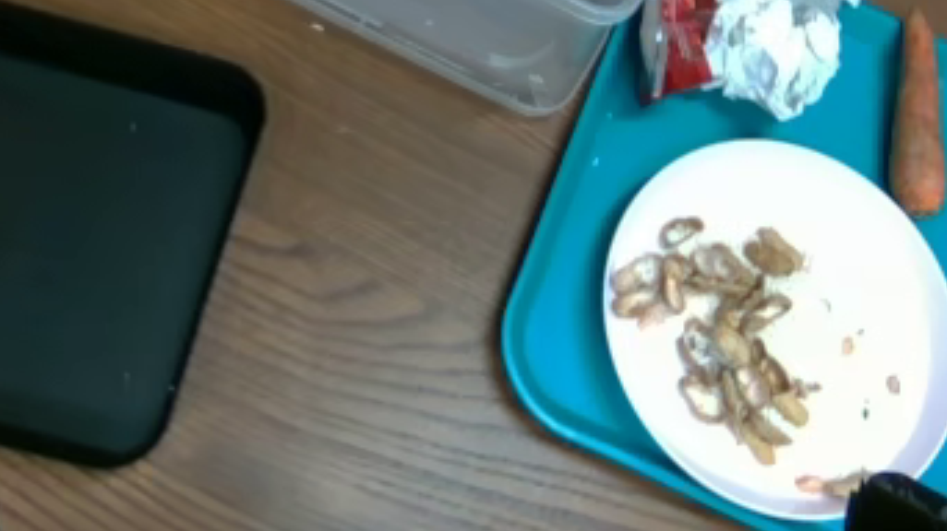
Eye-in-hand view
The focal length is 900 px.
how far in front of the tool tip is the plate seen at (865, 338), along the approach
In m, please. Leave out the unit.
0.301

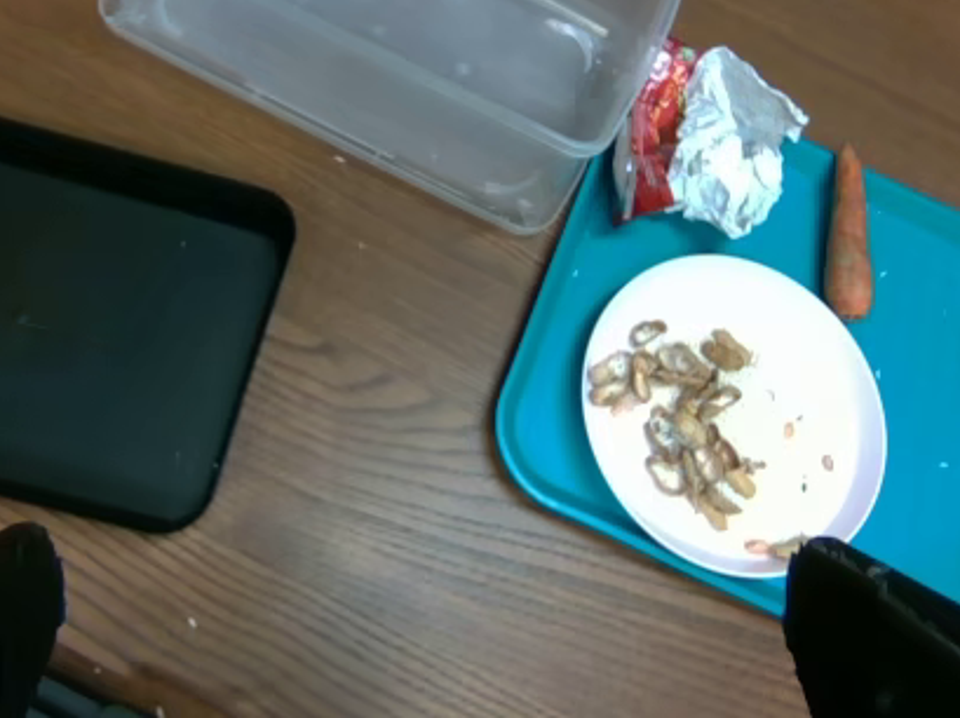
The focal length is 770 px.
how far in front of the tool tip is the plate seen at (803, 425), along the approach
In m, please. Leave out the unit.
0.300

